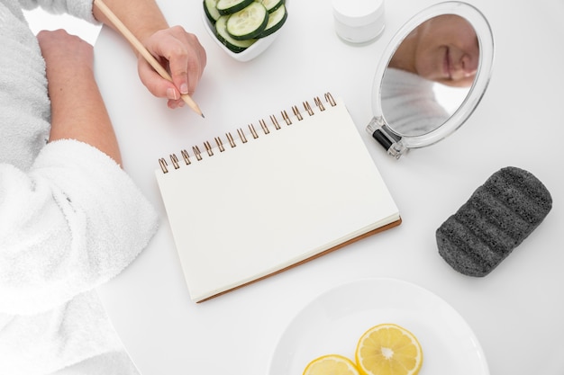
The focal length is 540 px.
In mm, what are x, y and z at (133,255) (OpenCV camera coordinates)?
(-196, 91, 720)

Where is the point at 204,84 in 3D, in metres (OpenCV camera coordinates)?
(-0.12, -0.16, 0.83)

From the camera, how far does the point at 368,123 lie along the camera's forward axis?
2.48 ft

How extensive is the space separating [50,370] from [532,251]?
0.79 metres

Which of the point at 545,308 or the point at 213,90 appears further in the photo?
the point at 213,90

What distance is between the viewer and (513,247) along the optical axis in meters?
0.64

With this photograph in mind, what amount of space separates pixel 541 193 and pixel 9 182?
633 mm

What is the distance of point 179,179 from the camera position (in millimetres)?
748

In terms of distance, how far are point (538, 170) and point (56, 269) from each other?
0.62 metres

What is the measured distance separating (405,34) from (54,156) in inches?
19.4

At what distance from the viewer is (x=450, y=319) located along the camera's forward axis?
612 mm

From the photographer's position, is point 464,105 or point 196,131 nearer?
point 464,105

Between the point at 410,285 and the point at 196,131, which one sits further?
the point at 196,131

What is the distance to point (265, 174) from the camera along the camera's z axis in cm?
73

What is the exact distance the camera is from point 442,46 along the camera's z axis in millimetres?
697

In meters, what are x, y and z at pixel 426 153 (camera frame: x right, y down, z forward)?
(0.20, -0.05, 0.74)

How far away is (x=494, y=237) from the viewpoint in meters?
0.64

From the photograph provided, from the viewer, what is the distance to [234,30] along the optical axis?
774 mm

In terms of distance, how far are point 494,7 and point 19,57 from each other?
722mm

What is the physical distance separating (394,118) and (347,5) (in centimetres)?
18

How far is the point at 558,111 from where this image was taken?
2.36 feet
